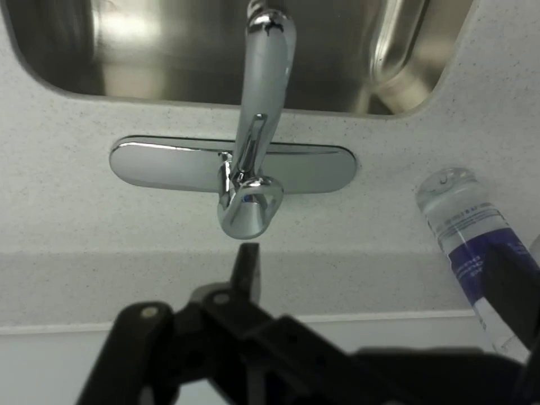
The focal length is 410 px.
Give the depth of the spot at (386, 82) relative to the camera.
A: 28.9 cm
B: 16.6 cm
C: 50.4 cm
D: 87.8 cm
C

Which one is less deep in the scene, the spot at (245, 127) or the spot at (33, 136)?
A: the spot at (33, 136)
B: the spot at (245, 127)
B

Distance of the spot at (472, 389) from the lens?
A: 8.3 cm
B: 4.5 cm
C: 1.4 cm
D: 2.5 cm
A

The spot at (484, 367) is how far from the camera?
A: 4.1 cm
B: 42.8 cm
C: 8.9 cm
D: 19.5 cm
C

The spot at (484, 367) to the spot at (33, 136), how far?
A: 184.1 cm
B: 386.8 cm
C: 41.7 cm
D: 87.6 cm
C

